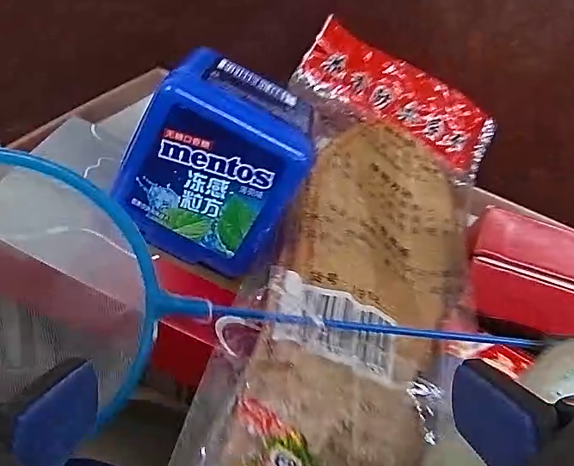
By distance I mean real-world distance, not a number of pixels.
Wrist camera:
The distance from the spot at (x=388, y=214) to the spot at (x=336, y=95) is 3.4 inches.
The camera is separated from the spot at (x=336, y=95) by 11.7 inches.
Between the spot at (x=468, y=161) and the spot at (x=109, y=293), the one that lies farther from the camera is the spot at (x=468, y=161).
